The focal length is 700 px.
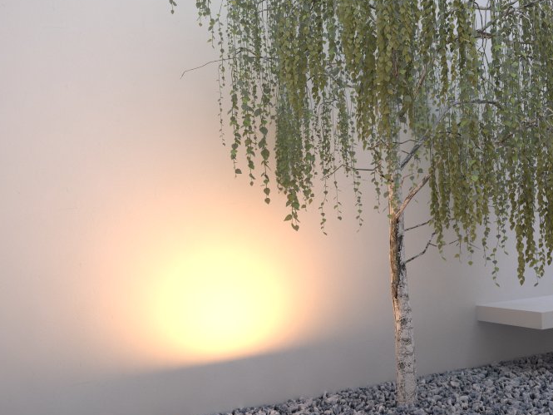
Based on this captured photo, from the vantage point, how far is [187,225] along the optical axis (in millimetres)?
3941

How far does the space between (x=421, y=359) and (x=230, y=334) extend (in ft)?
4.06

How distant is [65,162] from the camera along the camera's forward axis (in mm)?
3785

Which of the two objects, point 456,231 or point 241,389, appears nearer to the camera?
point 241,389

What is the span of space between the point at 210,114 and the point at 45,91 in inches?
30.9

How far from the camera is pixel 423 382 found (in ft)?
13.5

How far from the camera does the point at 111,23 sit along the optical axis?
3894 mm

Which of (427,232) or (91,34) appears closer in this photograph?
(91,34)

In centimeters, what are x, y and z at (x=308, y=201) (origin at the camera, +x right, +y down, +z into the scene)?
(17, -3, 383)

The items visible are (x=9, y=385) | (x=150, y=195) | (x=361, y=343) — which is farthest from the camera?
(x=361, y=343)

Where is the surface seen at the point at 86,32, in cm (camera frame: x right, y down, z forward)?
(-92, -85, 386)

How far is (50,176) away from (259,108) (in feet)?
3.45

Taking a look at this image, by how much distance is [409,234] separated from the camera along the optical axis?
171 inches

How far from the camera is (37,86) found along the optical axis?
3774 mm

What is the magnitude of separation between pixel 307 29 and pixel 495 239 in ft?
7.21

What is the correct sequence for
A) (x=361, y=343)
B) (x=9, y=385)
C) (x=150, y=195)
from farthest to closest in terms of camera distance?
(x=361, y=343)
(x=150, y=195)
(x=9, y=385)

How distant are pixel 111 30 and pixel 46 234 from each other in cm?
107

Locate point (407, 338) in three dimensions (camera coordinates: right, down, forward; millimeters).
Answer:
(697, 696, 3653)

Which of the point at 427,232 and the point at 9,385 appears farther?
the point at 427,232

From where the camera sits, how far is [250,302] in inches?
158

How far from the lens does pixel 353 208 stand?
424 centimetres

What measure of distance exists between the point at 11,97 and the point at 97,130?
0.39 metres

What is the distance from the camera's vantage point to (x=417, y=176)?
13.8 feet
